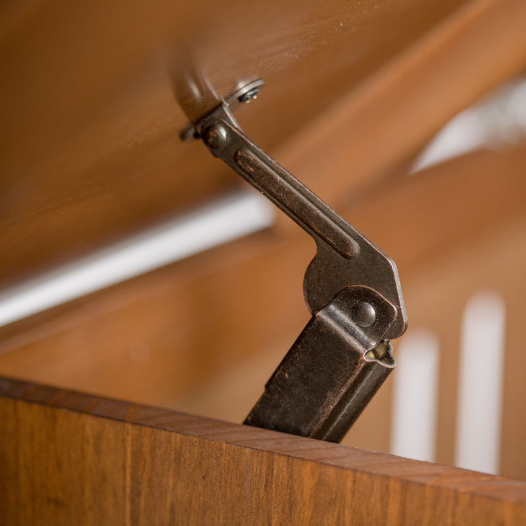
Guess how far the folding metal joint is from the lens.
(A) 16 cm (B) 32 cm
B
please estimate depth for the spot at pixel (x=290, y=398)
(A) 72 cm (B) 33 cm
B
Along the viewing direction, how far away is the spot at pixel (x=334, y=356)?
(A) 66 cm (B) 32 cm (C) 7 cm (D) 15 cm
B
Please compare the spot at pixel (x=193, y=4) and the spot at pixel (x=265, y=185) and say which is nearer to the camera.
(A) the spot at pixel (x=193, y=4) (B) the spot at pixel (x=265, y=185)
A
Give an estimate of the distance between the folding metal joint @ (x=329, y=294) and the spot at pixel (x=334, y=356).
(A) 1 cm (B) 2 cm (C) 7 cm (D) 4 cm
B
